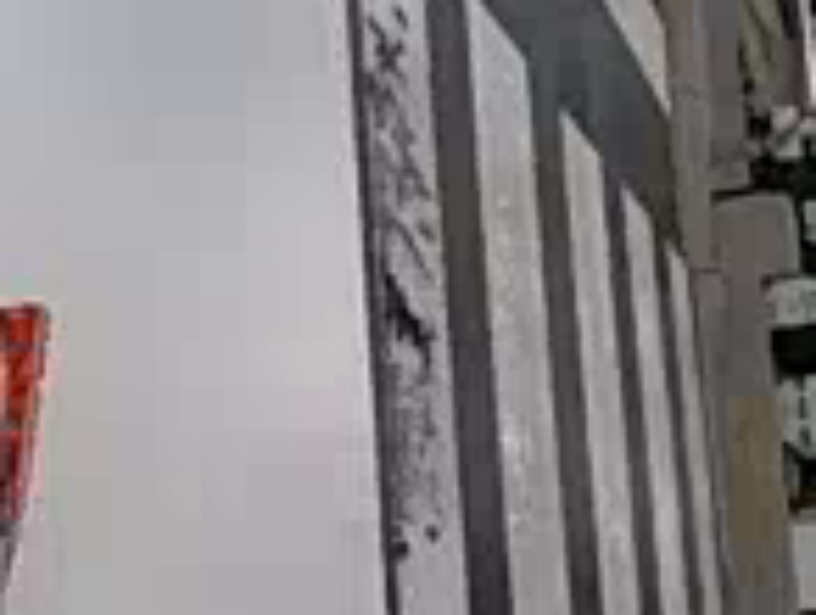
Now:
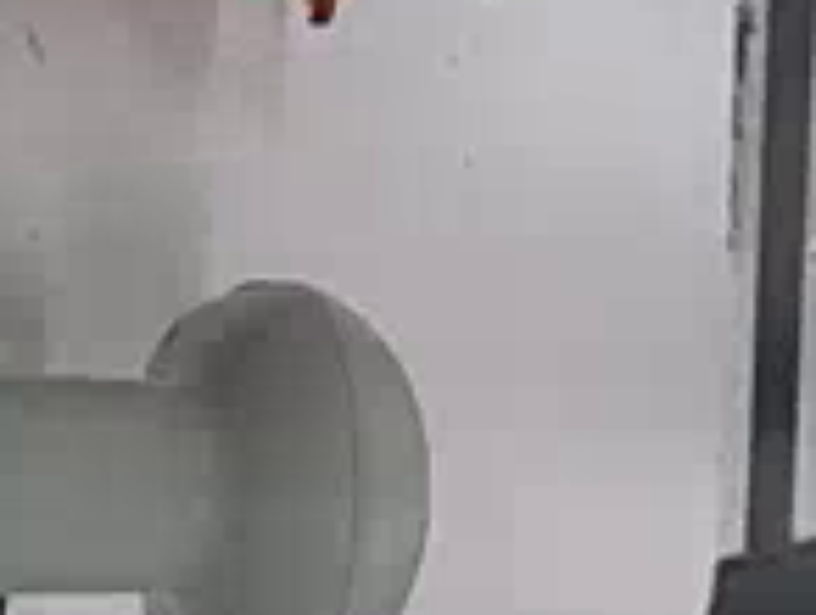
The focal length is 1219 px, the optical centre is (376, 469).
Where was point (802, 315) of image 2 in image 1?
[510, 585]
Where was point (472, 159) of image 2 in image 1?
out of view
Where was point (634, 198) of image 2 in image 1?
out of view
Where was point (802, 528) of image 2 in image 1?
out of view
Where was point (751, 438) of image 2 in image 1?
out of view
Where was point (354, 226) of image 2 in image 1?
out of view
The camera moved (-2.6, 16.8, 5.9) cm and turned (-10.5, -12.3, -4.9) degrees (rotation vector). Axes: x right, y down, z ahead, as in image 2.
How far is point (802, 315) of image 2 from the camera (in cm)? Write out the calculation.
Match in image 1: (510, 585)
Lens distortion: small
With the camera's turn undone = (510, 585) rotated by (10.5, 12.3, 4.9) degrees = (784, 384)
Parallax in y = 384 - 315 = 69 px
Pixels from centre = 384 - 469 = -85 px
Depth = (focal length * move down - pixels from centre * move ahead) / parallax = (1219 * 16.8 - (-85) * 5.9) / 69 = (20479.2 - (-501.5)) / 69 = 20980.7 / 69 = 304.1 cm
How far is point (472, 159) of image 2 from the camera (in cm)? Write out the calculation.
Match in image 1: out of view, so can't triangulate
Depth by eye ~ 37.8 cm
